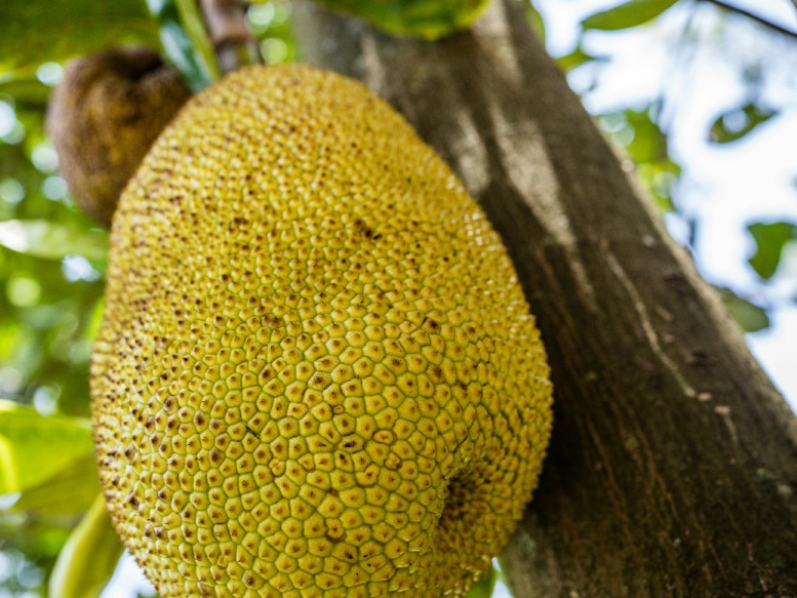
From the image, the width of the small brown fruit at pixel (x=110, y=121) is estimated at 3.3 inches.
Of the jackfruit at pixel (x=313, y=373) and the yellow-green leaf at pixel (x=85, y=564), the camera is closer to the jackfruit.
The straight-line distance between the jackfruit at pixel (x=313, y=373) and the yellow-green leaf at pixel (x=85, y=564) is 11.3 inches.
